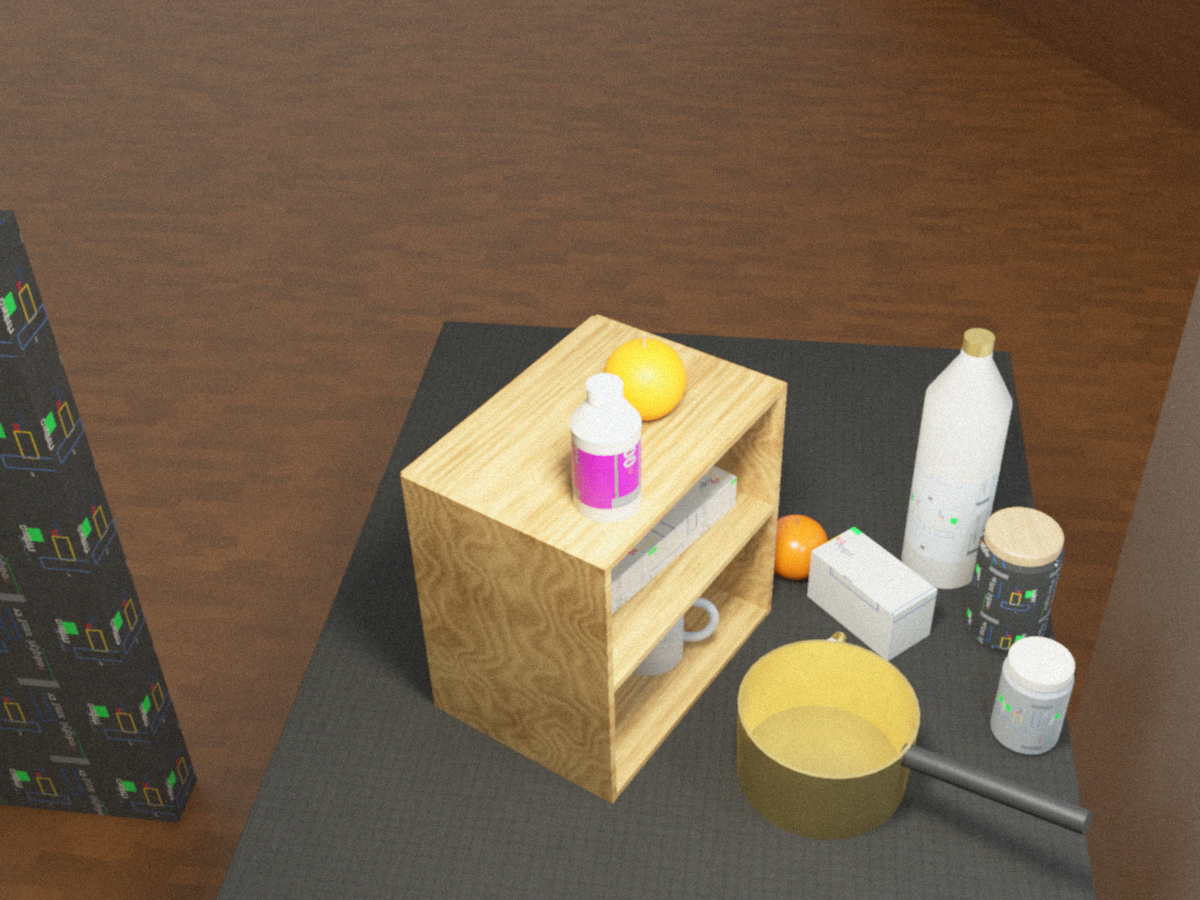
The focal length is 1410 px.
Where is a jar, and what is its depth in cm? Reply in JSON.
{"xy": [1014, 577], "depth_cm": 143.2}
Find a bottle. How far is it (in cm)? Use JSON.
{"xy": [606, 452], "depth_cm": 116.6}
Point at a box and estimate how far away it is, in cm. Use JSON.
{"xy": [871, 593], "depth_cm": 148.0}
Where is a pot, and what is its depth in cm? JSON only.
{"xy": [849, 733], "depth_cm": 141.9}
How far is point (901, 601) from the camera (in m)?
1.470
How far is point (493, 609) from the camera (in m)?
1.301
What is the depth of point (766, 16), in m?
5.295
